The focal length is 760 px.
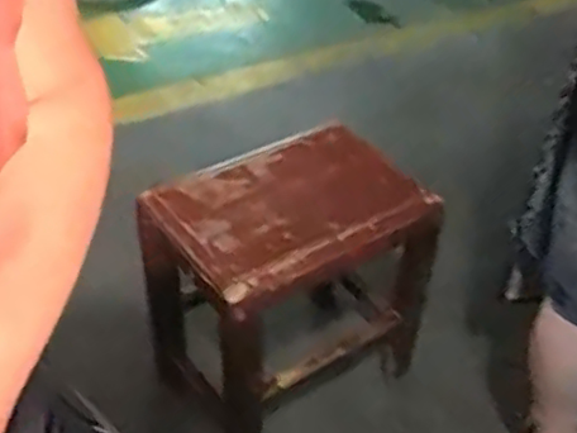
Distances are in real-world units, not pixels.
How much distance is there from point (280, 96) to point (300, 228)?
124.0 cm

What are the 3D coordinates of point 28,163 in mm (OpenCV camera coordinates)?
(-111, -22, 334)

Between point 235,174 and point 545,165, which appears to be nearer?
point 545,165

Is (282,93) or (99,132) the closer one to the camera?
(99,132)

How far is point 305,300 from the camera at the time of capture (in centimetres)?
142.6

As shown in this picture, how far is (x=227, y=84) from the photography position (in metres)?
2.08

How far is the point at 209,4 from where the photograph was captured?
234.2 centimetres

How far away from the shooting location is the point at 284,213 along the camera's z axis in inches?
40.72

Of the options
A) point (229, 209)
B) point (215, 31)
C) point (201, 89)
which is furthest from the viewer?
point (215, 31)

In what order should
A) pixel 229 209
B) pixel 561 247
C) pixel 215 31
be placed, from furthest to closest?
pixel 215 31, pixel 229 209, pixel 561 247

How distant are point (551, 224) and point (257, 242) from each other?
37.0 cm

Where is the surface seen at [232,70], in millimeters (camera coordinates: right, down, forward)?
(-151, -396, 2106)

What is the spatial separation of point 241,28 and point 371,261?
1.29 metres

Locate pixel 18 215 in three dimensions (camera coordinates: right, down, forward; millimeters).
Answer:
(-111, 0, 323)

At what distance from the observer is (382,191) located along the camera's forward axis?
1071 millimetres

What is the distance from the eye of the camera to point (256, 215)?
1.03 metres

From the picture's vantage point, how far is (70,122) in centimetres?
36.8

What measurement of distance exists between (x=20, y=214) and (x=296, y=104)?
1.88 m

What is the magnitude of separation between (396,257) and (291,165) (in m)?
0.21

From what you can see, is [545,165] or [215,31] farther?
[215,31]

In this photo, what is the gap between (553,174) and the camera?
3.014ft

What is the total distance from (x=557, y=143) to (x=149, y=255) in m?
0.61

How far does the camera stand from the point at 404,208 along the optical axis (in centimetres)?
105.3
